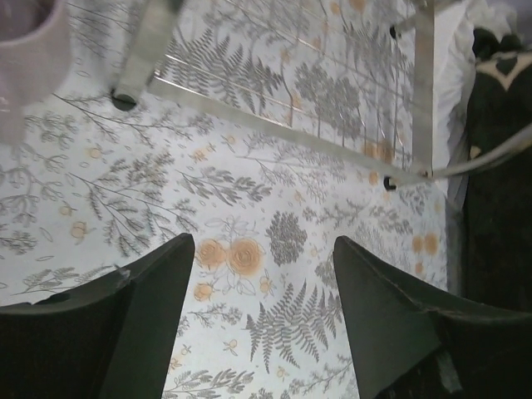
lateral gap from the jaws to the lilac mug (centimeters) = 14.3 to the left
the lilac mug forward distance from tips along the tool axis (centimeters) = 12.0
